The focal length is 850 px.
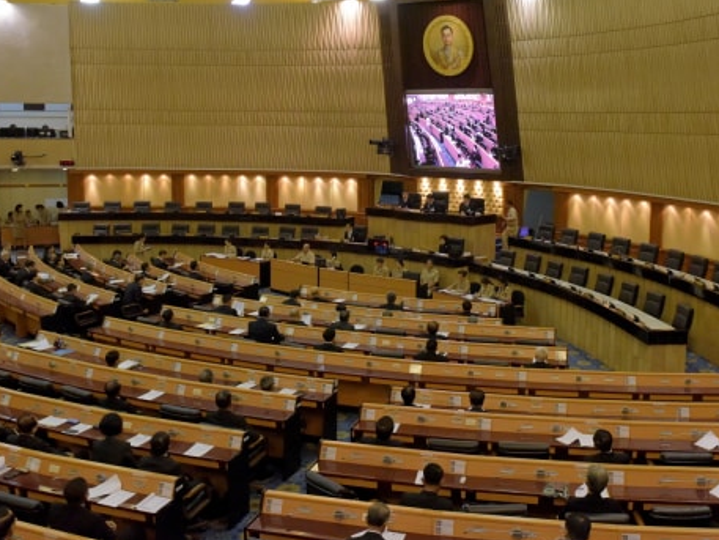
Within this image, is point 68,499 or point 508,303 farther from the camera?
point 508,303

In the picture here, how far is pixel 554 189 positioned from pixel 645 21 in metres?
5.46

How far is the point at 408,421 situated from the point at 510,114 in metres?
14.4

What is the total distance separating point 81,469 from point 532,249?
13548 millimetres

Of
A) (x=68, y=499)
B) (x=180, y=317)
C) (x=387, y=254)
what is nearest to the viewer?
(x=68, y=499)

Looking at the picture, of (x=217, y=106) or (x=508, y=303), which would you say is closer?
(x=508, y=303)

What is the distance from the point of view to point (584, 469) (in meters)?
7.18

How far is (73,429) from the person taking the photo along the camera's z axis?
8.50m

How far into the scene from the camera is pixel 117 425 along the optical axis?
7591 millimetres

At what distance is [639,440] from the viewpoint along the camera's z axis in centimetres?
834

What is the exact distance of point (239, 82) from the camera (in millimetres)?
25766

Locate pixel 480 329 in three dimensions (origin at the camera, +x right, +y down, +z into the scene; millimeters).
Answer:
(1866, 922, 13245)

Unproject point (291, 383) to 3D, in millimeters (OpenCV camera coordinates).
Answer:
(-800, 1338, 10074)

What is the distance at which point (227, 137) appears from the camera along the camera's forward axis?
26.1 m

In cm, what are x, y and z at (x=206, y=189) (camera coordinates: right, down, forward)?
(-491, -258, 2732)

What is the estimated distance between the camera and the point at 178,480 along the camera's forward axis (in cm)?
697

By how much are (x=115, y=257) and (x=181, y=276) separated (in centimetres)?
349

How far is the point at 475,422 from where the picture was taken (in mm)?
8646

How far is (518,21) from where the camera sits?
20.8 m

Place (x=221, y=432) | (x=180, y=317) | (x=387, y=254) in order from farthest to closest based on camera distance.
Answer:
(x=387, y=254)
(x=180, y=317)
(x=221, y=432)

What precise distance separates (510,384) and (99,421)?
15.7 ft

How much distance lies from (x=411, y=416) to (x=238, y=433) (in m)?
1.84

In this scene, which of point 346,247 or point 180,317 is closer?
point 180,317
